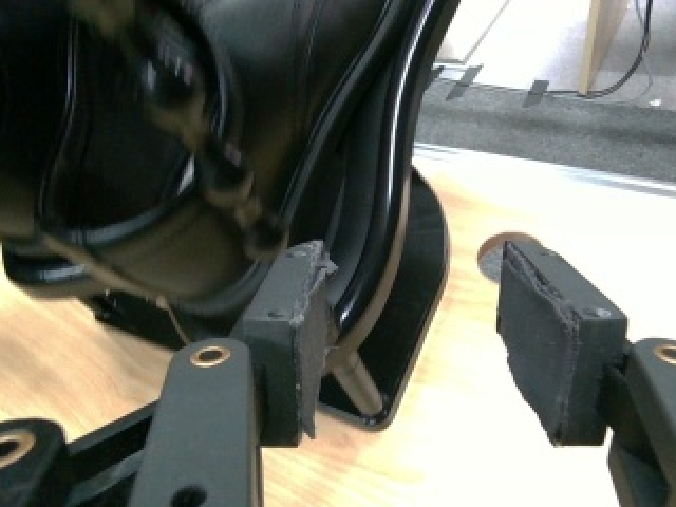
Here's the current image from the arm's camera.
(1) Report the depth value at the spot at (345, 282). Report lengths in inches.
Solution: 8 in
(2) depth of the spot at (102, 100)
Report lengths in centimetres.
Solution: 19 cm
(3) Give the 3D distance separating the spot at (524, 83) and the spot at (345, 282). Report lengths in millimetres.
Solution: 1517 mm
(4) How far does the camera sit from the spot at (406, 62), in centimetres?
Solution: 21 cm
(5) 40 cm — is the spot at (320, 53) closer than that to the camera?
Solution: yep
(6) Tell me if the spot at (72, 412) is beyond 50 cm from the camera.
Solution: nope
